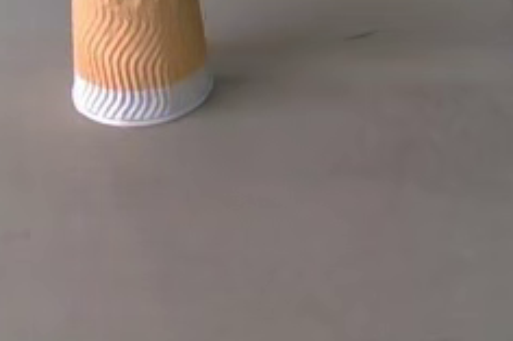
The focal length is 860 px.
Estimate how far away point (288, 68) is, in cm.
42.5
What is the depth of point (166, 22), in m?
0.381
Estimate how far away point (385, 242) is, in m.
0.331
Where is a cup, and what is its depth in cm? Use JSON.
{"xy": [140, 29], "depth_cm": 37.8}
